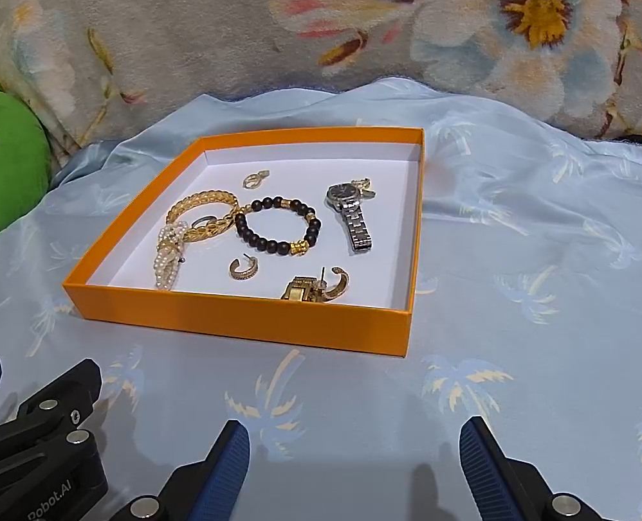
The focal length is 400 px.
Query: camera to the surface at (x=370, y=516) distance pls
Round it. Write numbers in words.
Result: Twelve centimetres
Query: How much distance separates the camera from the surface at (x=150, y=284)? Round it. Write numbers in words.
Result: Twenty-five centimetres
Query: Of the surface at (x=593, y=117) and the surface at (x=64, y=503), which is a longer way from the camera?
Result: The surface at (x=593, y=117)
